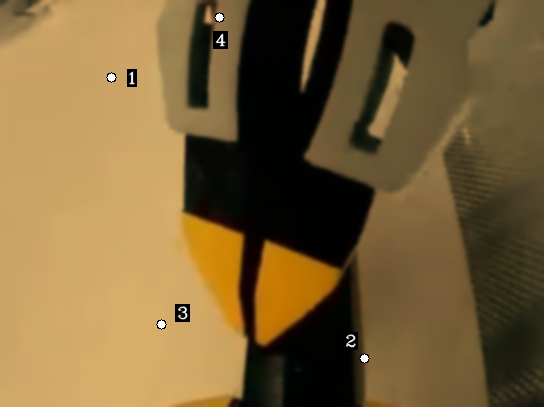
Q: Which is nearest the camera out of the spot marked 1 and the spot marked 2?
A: the spot marked 2
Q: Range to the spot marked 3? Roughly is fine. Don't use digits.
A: one hundred forty-four millimetres
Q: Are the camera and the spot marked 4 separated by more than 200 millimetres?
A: no
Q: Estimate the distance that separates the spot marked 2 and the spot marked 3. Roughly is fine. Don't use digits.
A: eighty-one millimetres
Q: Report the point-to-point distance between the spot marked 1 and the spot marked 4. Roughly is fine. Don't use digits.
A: two hundred twenty-seven millimetres
